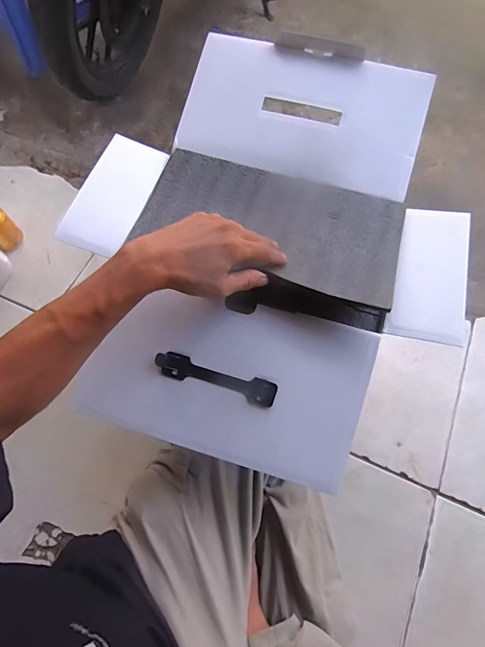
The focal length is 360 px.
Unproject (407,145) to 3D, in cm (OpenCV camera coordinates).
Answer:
(22.0, -23.9, 47.9)

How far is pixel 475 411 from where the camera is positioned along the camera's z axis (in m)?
0.658

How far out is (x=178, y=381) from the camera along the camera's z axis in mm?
418

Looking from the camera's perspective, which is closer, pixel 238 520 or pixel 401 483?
pixel 238 520

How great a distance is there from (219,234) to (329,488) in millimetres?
300

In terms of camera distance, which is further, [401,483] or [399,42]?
[399,42]

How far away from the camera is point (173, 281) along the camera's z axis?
344 millimetres

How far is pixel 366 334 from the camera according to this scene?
40.2cm

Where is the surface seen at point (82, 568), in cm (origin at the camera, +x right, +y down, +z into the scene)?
(-18.0, 27.6, 39.9)

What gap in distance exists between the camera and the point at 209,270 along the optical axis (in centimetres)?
34.8

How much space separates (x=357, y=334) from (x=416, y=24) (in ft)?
4.950

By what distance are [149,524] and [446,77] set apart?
152.7 cm

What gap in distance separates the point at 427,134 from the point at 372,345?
0.962 metres

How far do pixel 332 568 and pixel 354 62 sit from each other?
2.418 ft

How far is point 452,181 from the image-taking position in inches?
38.26

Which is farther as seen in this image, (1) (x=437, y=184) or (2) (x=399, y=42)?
(2) (x=399, y=42)

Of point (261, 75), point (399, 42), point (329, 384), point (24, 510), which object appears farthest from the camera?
point (399, 42)

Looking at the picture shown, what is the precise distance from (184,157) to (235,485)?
0.458m

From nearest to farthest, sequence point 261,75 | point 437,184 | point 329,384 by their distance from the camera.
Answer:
point 329,384 < point 261,75 < point 437,184

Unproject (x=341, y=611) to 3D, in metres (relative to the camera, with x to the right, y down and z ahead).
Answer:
(0.138, 0.401, 0.494)

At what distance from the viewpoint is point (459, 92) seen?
1.169m

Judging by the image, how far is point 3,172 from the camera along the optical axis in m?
0.870

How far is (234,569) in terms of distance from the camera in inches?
17.73
